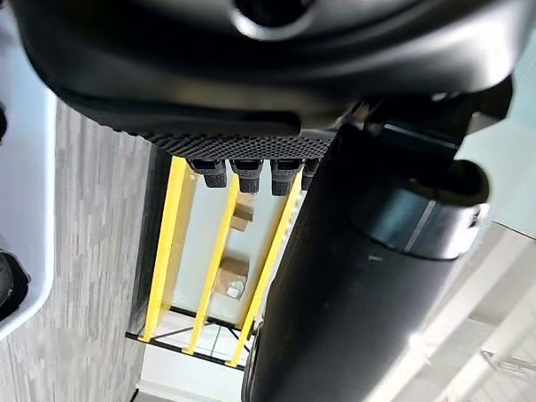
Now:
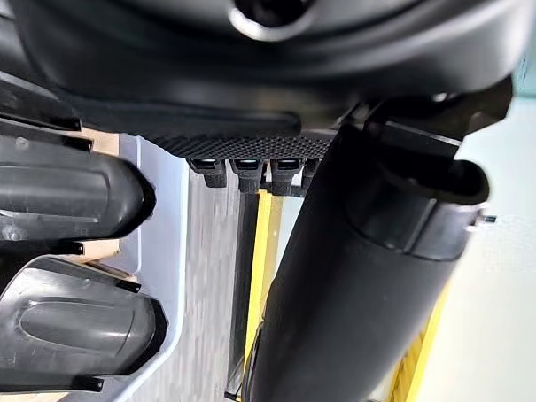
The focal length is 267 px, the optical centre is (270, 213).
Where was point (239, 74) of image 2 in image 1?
on the gripper
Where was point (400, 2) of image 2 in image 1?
on the gripper
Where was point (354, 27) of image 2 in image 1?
on the gripper
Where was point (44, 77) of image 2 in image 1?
on the gripper
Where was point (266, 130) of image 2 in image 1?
on the gripper
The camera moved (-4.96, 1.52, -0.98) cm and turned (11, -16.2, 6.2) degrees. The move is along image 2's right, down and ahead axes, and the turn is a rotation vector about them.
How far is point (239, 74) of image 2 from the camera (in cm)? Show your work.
Same point in image 1: it moves with the camera, so can't triangulate
Depth ≈ 5.7 cm
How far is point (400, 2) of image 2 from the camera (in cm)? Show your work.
Same point in image 1: it moves with the camera, so can't triangulate
Depth ≈ 4.8 cm
